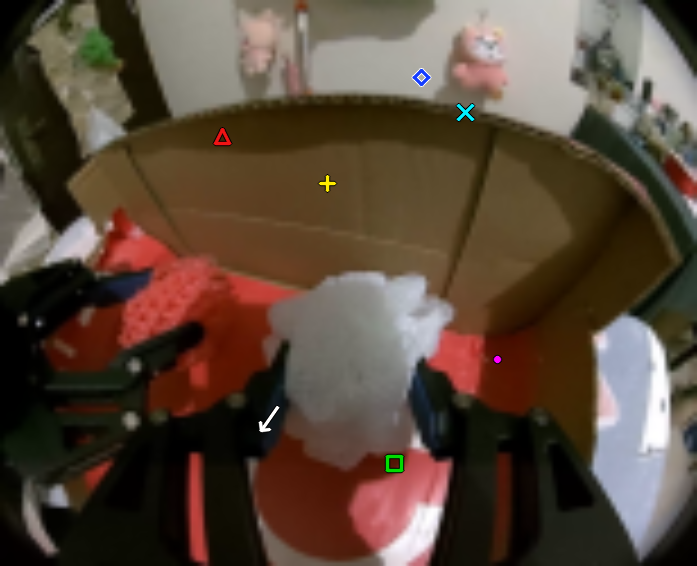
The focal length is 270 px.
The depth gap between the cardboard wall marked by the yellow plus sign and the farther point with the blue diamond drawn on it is 58.3 centimetres.
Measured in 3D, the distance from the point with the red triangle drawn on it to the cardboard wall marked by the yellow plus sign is 5.6 centimetres.
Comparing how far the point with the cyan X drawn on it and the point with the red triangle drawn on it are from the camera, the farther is the point with the red triangle drawn on it.
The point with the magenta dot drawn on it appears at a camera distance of 15.3 centimetres.
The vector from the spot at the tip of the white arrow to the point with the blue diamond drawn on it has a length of 99.4 centimetres.
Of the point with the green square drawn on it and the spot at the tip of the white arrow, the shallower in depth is the spot at the tip of the white arrow.
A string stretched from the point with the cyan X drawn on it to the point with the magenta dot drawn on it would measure 15.0 centimetres.
